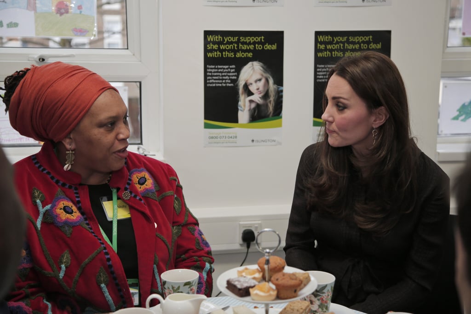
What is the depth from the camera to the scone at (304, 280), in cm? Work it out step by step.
Edges: (295, 272), (300, 289)
Actual size across the line of sight ≈ 3.9 cm
Size in the image = √((300 − 295)² + (289 − 272)²) = 18 px
Focal length ≈ 490 px
Distance = focal length × actual size ÷ size in the image = 490 × 3.9 ÷ 18 = 106.2 cm
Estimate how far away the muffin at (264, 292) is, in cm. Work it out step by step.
Edges: (249, 291), (277, 291)
Actual size across the line of sight ≈ 5.5 cm
Size in the image = 277 − 249 = 28 px
Distance = focal length × actual size ÷ size in the image = 490 × 5.5 ÷ 28 = 96.2 cm
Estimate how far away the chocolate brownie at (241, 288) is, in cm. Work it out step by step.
Edges: (226, 283), (257, 283)
Actual size across the line of sight ≈ 6.5 cm
Size in the image = 257 − 226 = 31 px
Distance = focal length × actual size ÷ size in the image = 490 × 6.5 ÷ 31 = 102.7 cm
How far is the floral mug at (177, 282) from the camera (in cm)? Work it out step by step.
Edges: (161, 282), (198, 282)
Actual size across the line of sight ≈ 10.1 cm
Size in the image = 198 − 161 = 37 px
Distance = focal length × actual size ÷ size in the image = 490 × 10.1 ÷ 37 = 133.8 cm
